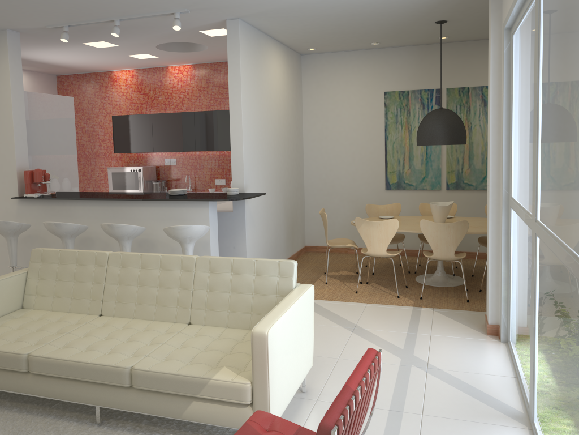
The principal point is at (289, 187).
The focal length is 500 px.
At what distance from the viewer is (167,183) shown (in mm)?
8969

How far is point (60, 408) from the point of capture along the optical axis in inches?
133

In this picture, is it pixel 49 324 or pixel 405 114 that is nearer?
pixel 49 324

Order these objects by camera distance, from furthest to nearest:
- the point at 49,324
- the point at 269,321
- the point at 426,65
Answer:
the point at 426,65 → the point at 49,324 → the point at 269,321

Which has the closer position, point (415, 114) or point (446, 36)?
point (446, 36)

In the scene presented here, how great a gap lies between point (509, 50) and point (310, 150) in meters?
4.28

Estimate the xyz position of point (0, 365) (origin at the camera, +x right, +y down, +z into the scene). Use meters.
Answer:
(-1.91, 1.17, 3.31)

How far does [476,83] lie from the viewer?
7.26m

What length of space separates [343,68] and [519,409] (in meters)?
5.68

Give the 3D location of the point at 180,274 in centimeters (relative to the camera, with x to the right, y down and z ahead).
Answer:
(-83, 65, 379)

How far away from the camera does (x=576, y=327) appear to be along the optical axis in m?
2.00

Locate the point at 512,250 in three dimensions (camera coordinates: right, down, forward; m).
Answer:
(1.82, 0.51, 4.09)

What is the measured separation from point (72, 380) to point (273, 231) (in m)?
3.85

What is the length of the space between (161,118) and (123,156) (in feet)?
4.21

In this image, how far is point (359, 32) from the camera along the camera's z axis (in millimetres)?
6557

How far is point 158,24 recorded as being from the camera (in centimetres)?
588

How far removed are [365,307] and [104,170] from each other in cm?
608

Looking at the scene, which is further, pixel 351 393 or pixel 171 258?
pixel 171 258

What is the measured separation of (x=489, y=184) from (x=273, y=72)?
344 centimetres

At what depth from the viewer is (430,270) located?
6861mm

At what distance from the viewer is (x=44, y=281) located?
415cm

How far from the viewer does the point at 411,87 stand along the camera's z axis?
7.54 metres

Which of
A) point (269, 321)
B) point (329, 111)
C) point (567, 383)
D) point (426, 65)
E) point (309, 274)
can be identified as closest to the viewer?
point (567, 383)
